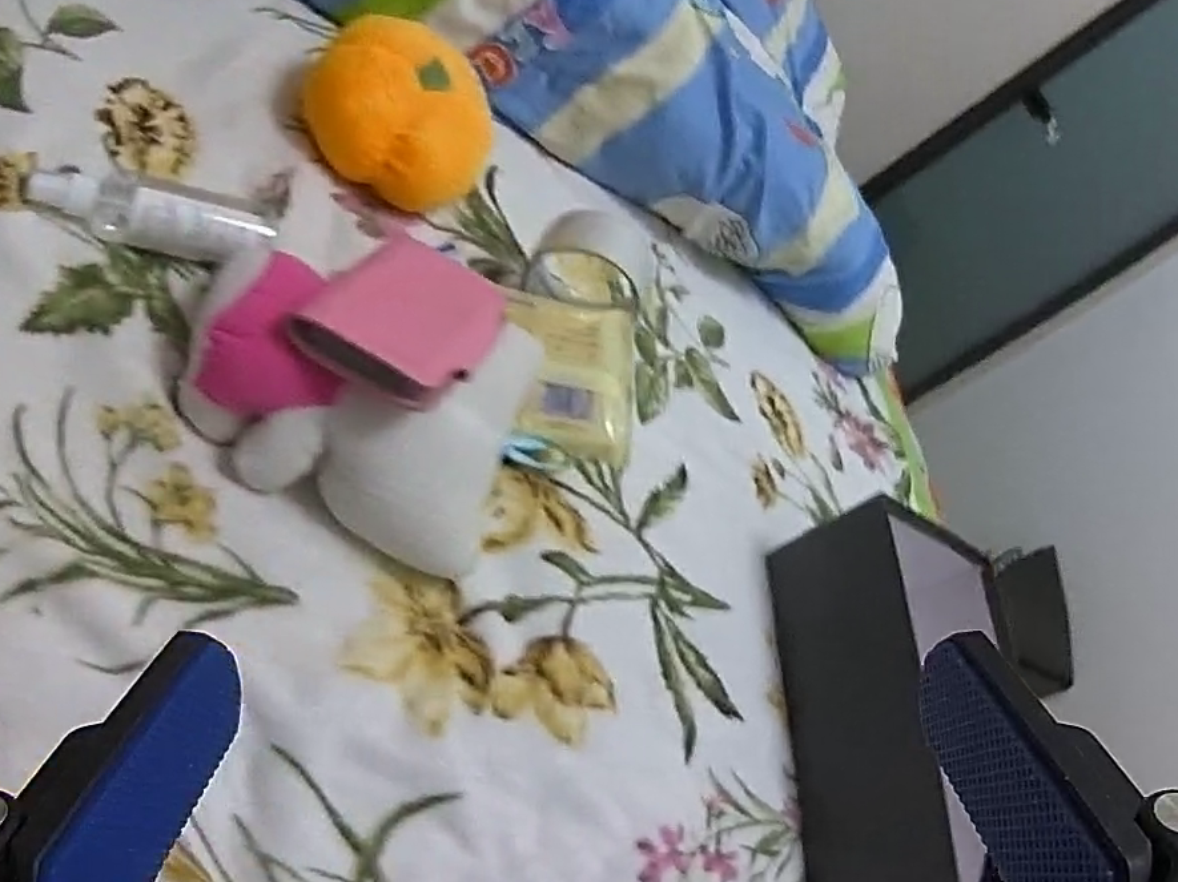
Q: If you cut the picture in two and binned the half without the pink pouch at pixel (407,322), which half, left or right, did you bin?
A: Right.
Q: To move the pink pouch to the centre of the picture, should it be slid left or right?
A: Right.
